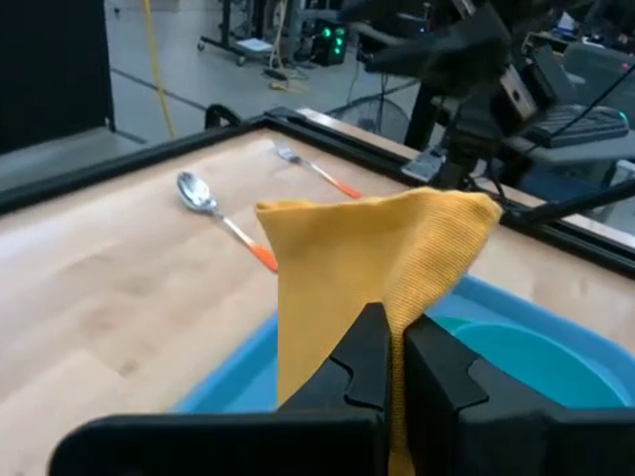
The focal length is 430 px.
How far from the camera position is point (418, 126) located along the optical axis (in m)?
1.114

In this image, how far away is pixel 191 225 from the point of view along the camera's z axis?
0.524 metres

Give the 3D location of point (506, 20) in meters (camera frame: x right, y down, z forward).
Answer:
(0.117, -0.135, 0.258)

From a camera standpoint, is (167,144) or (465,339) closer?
(465,339)

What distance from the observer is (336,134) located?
82.2cm

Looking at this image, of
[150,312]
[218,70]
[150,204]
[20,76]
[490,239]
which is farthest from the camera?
[218,70]

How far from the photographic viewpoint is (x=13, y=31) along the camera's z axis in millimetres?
1996

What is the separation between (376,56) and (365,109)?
2055 millimetres

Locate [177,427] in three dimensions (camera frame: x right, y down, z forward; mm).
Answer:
(-12, 16, 36)

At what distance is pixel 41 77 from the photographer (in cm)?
219.6

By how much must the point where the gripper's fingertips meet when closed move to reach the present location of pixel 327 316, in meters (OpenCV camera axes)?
(-0.014, 0.003, 0.020)

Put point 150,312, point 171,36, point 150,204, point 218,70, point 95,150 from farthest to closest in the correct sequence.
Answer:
1. point 171,36
2. point 218,70
3. point 95,150
4. point 150,204
5. point 150,312

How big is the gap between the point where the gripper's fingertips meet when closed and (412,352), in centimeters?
2.7

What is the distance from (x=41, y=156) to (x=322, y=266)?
2.632 meters

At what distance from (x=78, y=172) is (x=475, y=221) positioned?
1.837ft

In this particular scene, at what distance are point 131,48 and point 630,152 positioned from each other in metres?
4.388

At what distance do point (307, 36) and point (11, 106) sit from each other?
145.14 inches

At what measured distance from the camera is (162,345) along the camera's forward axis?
1.223ft

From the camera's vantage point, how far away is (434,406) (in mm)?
68

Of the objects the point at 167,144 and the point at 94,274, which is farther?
the point at 167,144

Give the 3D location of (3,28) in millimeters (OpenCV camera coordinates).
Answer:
(-1369, -917, 1954)

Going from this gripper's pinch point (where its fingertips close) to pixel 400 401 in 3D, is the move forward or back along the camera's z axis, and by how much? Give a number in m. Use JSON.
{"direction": "back", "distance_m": 0.019}

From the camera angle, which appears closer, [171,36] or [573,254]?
[573,254]

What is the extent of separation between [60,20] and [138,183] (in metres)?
2.128

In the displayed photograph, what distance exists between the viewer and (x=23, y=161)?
2.222m

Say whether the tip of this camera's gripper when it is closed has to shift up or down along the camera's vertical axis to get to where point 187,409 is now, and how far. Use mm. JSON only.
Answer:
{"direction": "down", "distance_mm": 101}

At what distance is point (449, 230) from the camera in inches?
4.11
